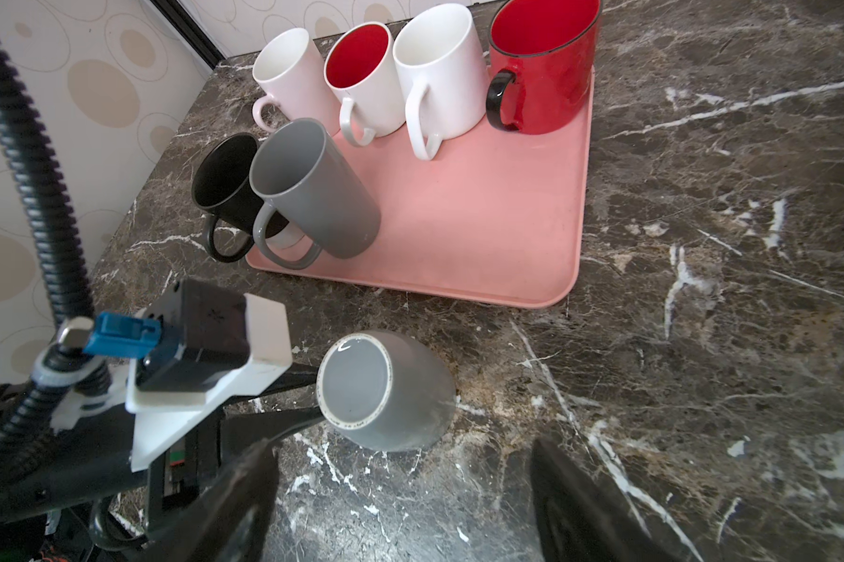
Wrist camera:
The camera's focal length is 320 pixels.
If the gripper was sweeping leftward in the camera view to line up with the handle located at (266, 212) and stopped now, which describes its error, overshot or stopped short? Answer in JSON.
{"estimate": "stopped short"}
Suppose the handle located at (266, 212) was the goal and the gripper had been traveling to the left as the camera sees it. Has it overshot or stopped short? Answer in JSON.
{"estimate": "stopped short"}
